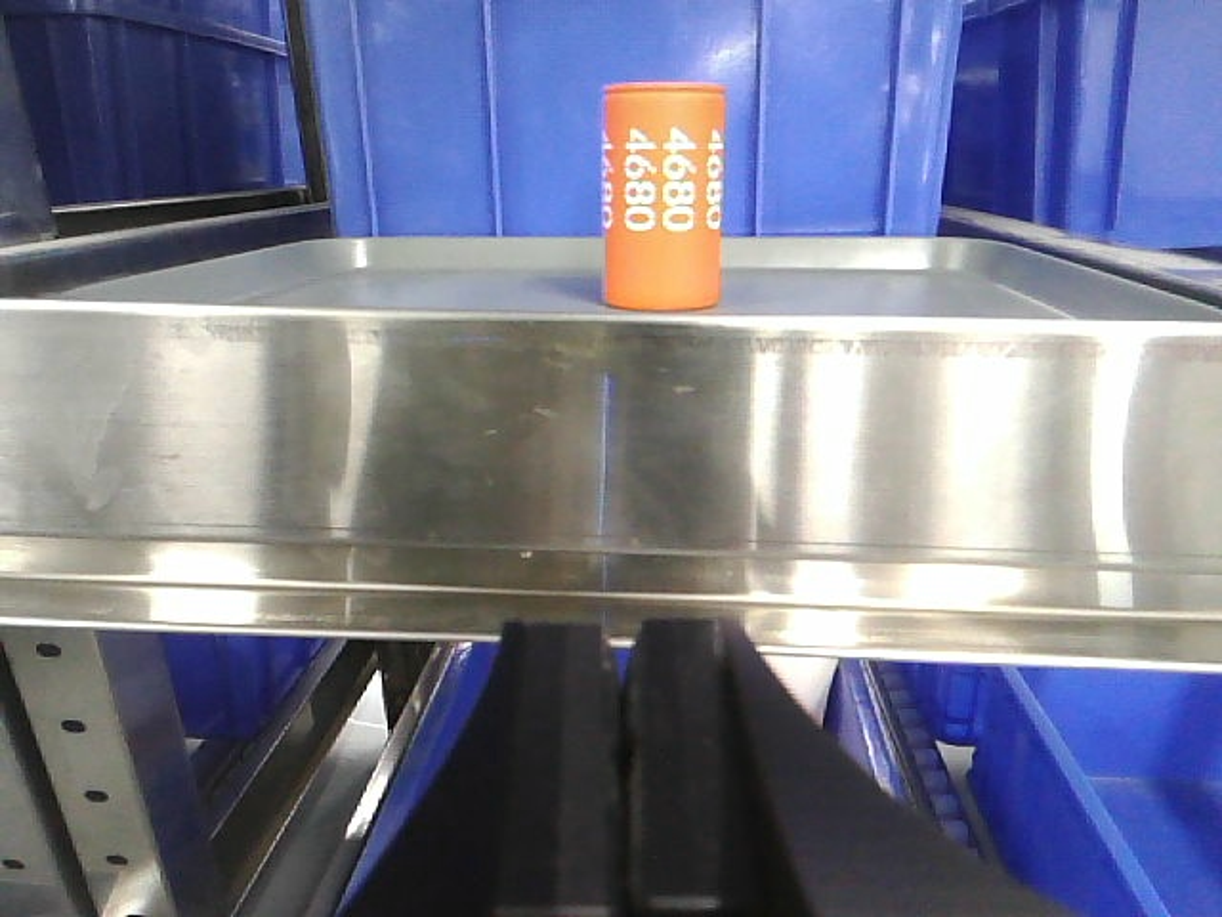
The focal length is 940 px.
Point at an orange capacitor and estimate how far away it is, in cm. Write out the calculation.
Position in the image: (663, 191)
Edge pixels: (606, 196), (722, 196)
Apparent span = 722 − 606 = 116 px
Physical span ≈ 4.4 cm
Distance from the camera = focal length × physical span ÷ apparent span = 940 × 4.4 ÷ 116 = 35.7 cm
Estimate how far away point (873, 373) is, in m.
0.25
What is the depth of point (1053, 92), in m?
0.59
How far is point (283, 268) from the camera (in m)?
0.45
